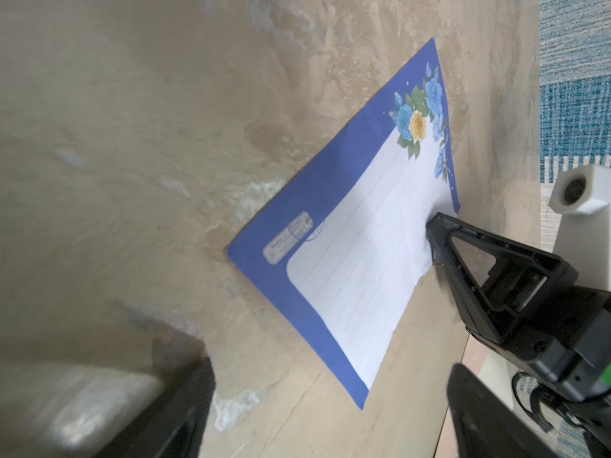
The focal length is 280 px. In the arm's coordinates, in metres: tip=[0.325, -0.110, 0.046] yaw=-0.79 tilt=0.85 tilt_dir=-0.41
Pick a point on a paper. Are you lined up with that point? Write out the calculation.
Paper: pixel (334, 248)
Spot straight below the gripper: (268, 342)
Error right in the image: about 0.037 m
Error up in the image: about 0.031 m
Image right, in the arm's axes = (cos(yaw), sin(yaw)) = (cos(-0.79), sin(-0.79)) = (0.704, -0.710)
Image up, in the arm's axes = (-sin(yaw), cos(yaw)) = (0.710, 0.704)
Move = error right * image right + error up * image up = 0.037 * (0.704, -0.710) + 0.031 * (0.710, 0.704) = (0.048, -0.004) m
Target = tip + move = (0.325, -0.110) + (0.048, -0.004) = (0.373, -0.114) m
Length of the move = sqrt(0.048^2 + (-0.004)^2) = 0.048 m
Lined up (within 0.02 m)? 0.048 >= 0.02, so no
